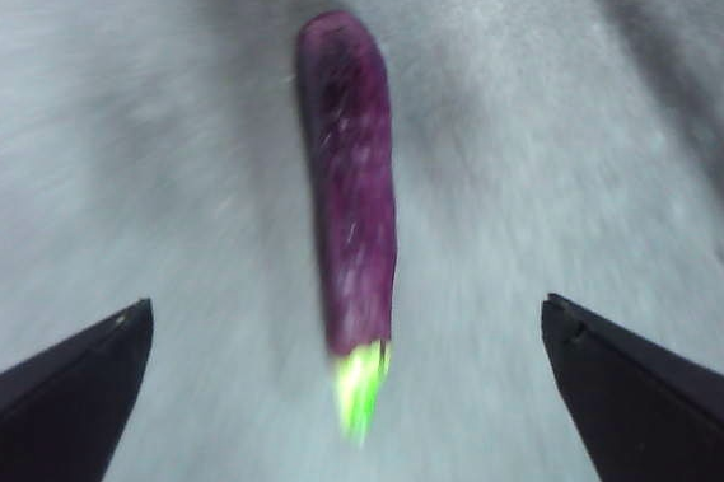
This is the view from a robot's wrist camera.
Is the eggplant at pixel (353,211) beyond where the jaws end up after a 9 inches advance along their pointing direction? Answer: no
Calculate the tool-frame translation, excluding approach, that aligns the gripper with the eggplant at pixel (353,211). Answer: right: 0.1 inches / down: 0.9 inches
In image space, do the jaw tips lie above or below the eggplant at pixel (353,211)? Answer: below
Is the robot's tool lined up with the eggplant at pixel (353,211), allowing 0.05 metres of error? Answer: yes
